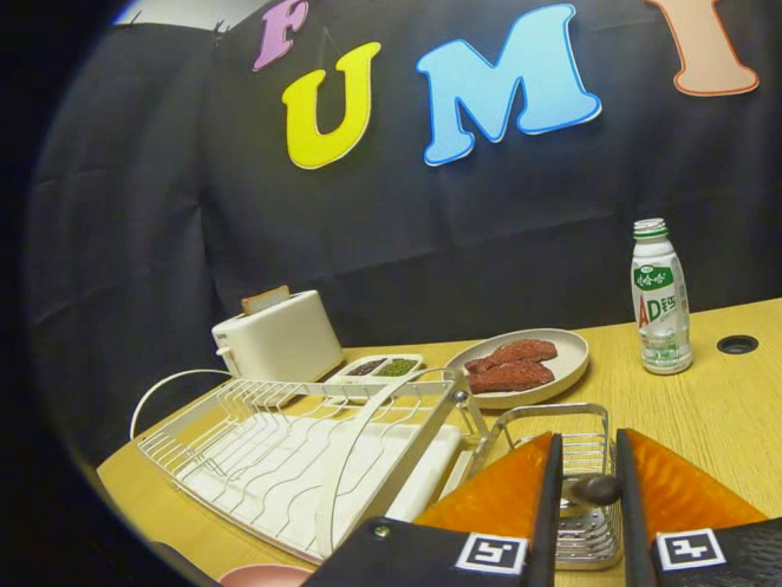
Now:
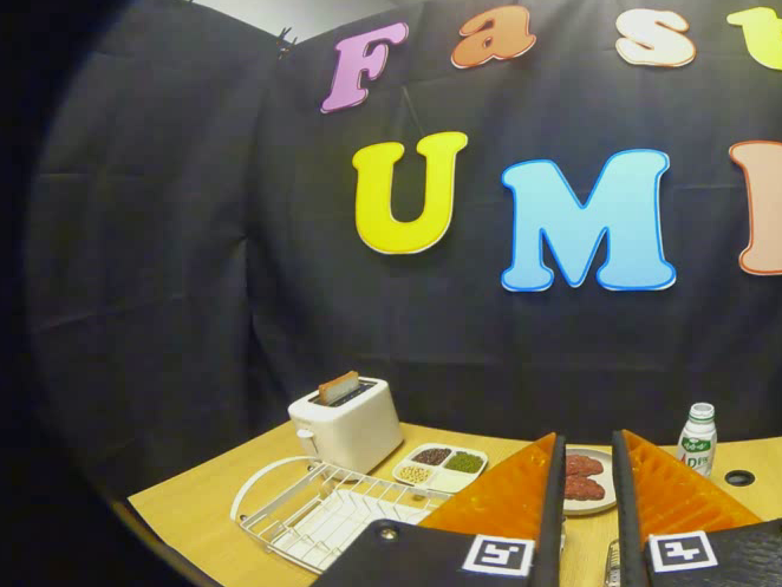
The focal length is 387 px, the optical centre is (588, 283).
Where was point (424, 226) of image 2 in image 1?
[347, 129]
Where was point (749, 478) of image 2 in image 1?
[751, 344]
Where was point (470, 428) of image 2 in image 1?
[418, 338]
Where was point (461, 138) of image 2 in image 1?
[374, 46]
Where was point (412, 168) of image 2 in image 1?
[333, 85]
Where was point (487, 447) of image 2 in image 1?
[428, 350]
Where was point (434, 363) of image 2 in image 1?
[370, 267]
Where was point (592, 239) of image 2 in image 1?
[507, 91]
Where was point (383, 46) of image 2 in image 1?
[304, 3]
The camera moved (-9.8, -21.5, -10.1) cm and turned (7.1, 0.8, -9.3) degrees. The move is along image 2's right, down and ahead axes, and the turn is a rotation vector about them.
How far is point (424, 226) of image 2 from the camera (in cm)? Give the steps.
Match in image 1: (347, 129)
Lens distortion: too large to triangulate
Depth by eye ~ 76.0 cm
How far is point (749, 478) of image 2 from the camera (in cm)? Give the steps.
Match in image 1: (751, 344)
Lens distortion: too large to triangulate
Depth by eye ~ 53.3 cm
